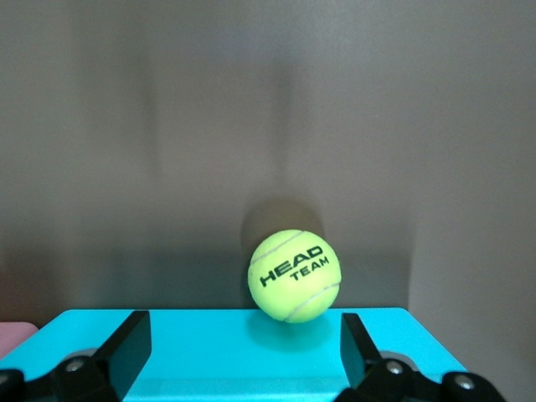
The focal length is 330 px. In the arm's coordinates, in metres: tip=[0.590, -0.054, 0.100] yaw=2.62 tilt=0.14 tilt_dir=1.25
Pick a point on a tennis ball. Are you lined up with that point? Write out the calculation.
Tennis ball: pixel (295, 270)
Spot straight below the gripper: (251, 265)
Offset right in the image ≈ 0.028 m
Offset up in the image ≈ 0.005 m
Image right, in the arm's axes = (cos(yaw), sin(yaw)) = (cos(2.62), sin(2.62)) = (-0.867, 0.498)
Image up, in the arm's axes = (-sin(yaw), cos(yaw)) = (-0.498, -0.867)
Move = offset right × image right + offset up × image up = 0.028 × (-0.867, 0.498) + 0.005 × (-0.498, -0.867) = (-0.027, 0.010) m
Target = tip + move = (0.590, -0.054) + (-0.027, 0.010) = (0.563, -0.044) m
Length of the move = √((-0.027)² + 0.010²) = 0.029 m
Lined up (within 0.02 m)? 0.029 ≥ 0.02, so no
